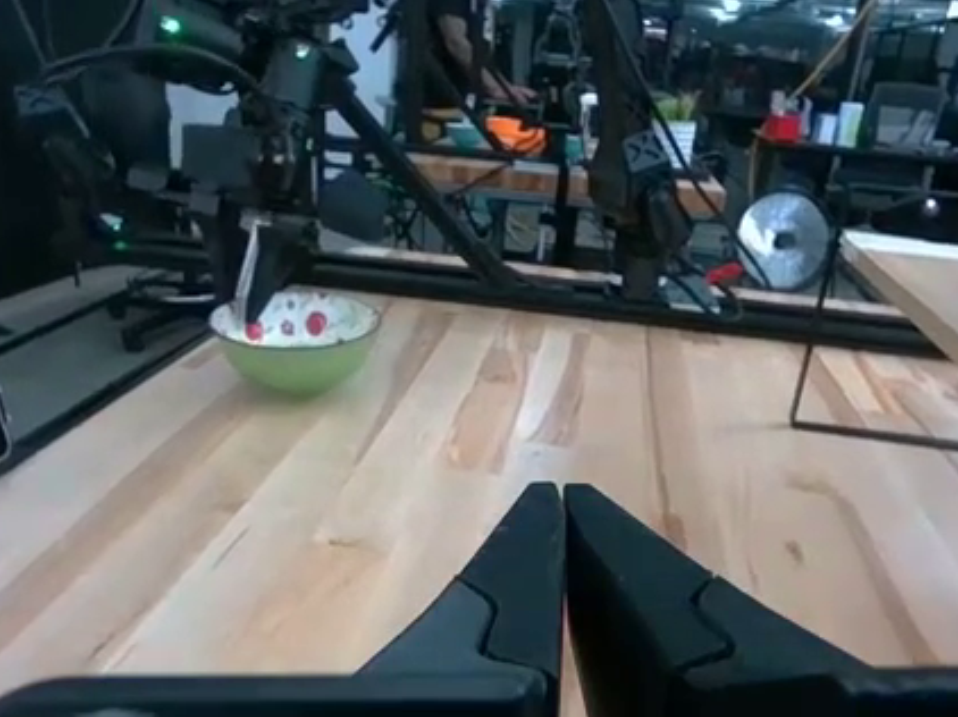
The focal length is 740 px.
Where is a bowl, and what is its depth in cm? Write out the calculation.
Location: (316, 348)
Opposite edges: (221, 343), (371, 343)
Span in the image = 371 − 221 = 150 px
True span ≈ 10.5 cm
Depth = focal length × true span ÷ span in the image = 740 × 10.5 ÷ 150 = 51.8 cm
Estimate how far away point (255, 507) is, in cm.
40.9
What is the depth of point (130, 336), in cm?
264.0
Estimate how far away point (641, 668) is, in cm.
6.9
